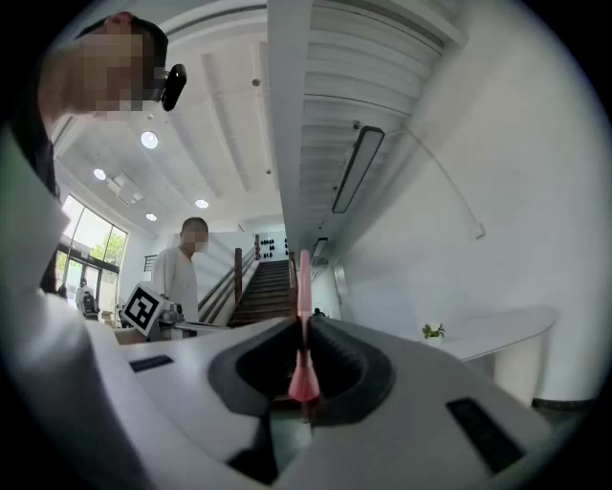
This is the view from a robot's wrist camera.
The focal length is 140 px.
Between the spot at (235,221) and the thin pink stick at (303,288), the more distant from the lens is the spot at (235,221).
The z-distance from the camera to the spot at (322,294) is 5.89 meters.
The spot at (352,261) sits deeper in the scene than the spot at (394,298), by 1.41 meters.
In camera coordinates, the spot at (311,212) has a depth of 2.63 meters.
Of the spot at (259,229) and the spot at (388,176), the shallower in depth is the spot at (388,176).
